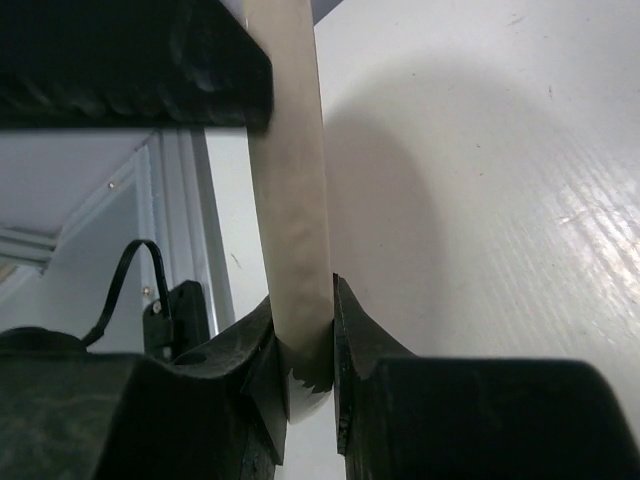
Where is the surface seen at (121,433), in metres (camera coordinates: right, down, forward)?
(-0.017, 0.016, 0.031)

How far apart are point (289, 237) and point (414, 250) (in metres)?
0.145

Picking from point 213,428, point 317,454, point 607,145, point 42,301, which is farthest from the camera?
point 42,301

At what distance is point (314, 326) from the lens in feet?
0.323

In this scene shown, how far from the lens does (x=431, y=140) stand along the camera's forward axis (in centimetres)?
23.4

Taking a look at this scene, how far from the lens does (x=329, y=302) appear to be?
0.325ft

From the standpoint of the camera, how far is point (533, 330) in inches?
7.06

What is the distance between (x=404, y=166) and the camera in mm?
240

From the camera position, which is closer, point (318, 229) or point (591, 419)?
point (591, 419)

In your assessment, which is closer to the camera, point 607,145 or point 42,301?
point 607,145

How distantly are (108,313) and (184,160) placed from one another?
17.0 cm

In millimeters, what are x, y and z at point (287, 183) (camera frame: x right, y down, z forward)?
(-9, -12, 86)

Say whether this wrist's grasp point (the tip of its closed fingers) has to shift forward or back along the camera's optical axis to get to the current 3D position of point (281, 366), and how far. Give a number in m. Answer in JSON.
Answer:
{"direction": "back", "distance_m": 0.053}

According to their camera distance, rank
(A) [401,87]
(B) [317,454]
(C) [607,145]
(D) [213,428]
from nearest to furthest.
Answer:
(D) [213,428], (C) [607,145], (B) [317,454], (A) [401,87]

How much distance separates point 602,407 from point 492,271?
0.176 metres

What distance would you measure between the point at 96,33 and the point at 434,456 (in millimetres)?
62

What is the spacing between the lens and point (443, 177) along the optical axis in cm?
22.3

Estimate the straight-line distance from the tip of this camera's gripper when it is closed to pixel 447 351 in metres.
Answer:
0.092

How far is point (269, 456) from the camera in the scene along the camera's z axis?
85mm

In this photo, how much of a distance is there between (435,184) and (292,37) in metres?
0.161

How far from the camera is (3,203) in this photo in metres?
0.454

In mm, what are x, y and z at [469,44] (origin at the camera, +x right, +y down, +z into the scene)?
(86, -117, 236)

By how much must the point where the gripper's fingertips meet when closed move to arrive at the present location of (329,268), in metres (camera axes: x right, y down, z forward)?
(0.006, -0.011, -0.051)

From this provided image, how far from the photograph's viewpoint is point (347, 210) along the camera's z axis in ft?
0.843

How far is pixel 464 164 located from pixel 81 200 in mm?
470

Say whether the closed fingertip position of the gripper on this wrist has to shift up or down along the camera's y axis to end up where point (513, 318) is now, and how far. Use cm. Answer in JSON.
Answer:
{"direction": "down", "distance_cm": 2.0}

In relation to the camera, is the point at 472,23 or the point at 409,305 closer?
the point at 409,305
